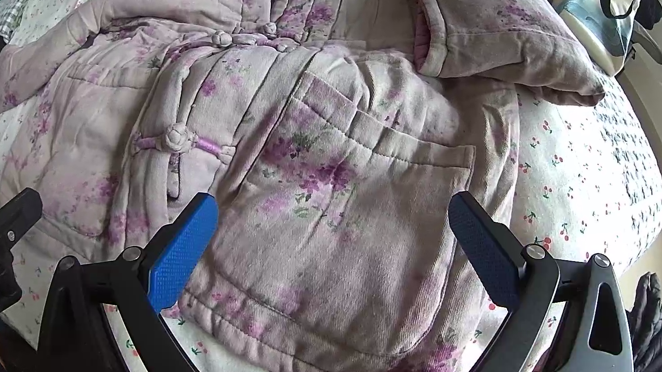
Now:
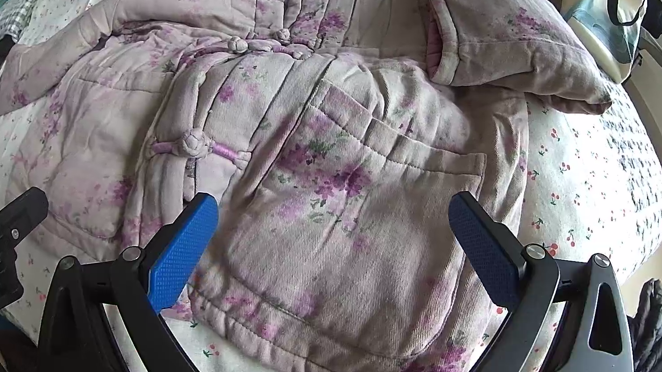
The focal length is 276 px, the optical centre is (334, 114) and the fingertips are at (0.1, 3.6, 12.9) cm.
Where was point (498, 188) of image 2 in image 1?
[488, 180]
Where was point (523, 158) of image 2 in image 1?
[514, 150]
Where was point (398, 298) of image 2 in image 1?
[385, 294]
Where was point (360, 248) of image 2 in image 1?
[346, 243]
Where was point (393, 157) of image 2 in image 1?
[379, 149]
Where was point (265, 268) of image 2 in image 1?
[250, 264]
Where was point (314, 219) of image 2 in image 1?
[299, 214]
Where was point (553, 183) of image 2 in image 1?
[545, 176]
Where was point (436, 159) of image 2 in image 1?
[424, 152]
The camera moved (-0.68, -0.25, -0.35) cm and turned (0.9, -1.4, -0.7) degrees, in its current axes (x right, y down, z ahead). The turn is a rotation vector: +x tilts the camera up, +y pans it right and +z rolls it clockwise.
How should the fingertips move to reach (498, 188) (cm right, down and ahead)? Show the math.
Same point in image 1: (488, 180)
Lens distortion: too large to triangulate
Depth by eye ≈ 18.3 cm
Right of the camera ≈ 12.8 cm
Down from the camera ≈ 5.7 cm
Offset = (right, down, depth) - fingertips = (12.8, 5.7, 18.3) - (0.1, 3.6, 12.9) = (12.7, 2.1, 5.4) cm
Between the fingers? no
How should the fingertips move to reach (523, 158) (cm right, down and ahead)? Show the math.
Same point in image 1: (514, 150)
Lens distortion: too large to triangulate
Depth by eye ≈ 20.1 cm
Right of the camera ≈ 16.8 cm
Down from the camera ≈ 3.8 cm
Offset = (right, down, depth) - fingertips = (16.8, 3.8, 20.1) - (0.1, 3.6, 12.9) = (16.7, 0.2, 7.2) cm
Between the fingers? no
